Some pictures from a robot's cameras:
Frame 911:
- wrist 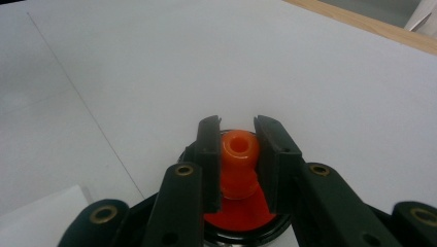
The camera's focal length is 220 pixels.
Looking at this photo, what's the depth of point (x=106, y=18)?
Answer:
11.1 inches.
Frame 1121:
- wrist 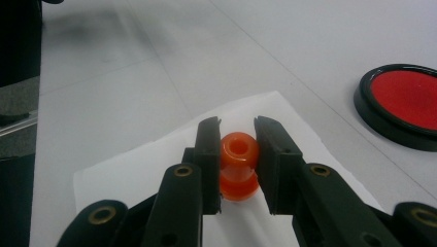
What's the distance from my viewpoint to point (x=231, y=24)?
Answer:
9.5 inches.
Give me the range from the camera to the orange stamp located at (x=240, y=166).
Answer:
3.5 inches.
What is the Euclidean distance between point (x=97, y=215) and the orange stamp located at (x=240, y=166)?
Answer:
2.0 inches.
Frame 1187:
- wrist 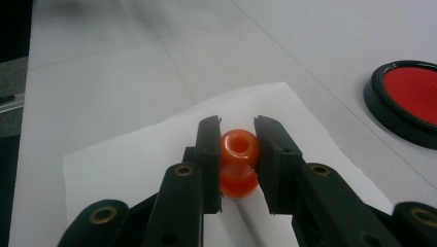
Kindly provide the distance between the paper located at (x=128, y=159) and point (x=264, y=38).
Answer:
6.1 inches.
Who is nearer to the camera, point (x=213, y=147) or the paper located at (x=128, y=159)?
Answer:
Point (x=213, y=147).
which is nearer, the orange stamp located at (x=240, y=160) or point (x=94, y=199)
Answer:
The orange stamp located at (x=240, y=160).
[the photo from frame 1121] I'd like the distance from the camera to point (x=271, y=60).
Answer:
7.9 inches.
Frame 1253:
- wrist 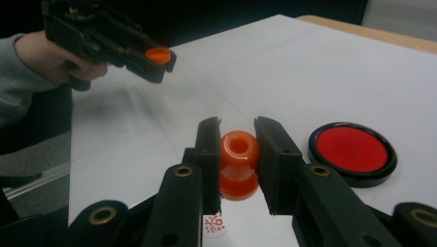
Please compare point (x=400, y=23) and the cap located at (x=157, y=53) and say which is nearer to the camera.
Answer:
The cap located at (x=157, y=53).
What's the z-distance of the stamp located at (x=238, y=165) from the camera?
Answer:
3.3 inches.
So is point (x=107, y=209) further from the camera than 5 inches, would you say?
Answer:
Nope.
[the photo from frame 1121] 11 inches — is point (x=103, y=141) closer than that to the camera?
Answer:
Yep.
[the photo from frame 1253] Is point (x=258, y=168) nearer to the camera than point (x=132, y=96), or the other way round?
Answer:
Point (x=258, y=168).
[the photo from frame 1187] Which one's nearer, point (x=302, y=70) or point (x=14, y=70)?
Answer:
Point (x=302, y=70).
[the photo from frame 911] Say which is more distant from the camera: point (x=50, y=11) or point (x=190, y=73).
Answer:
Point (x=50, y=11).
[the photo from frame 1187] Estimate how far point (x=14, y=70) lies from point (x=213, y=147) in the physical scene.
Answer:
61.7 inches.
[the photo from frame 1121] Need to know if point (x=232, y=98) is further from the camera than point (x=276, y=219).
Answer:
Yep.
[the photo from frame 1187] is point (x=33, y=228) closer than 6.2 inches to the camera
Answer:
Yep.
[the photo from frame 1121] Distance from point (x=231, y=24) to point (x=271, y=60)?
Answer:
2.9 inches.
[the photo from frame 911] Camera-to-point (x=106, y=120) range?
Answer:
6.6 inches.
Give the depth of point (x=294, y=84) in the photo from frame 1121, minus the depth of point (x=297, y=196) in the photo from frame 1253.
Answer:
4.3 inches.
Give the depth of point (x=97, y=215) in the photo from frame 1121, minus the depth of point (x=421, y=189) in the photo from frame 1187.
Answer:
-2.4 inches.
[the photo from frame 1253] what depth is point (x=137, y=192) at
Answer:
8.2 inches.
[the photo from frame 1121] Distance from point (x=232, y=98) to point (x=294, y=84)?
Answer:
2.0 inches.
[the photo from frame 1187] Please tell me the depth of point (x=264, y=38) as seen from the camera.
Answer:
8.0 inches.
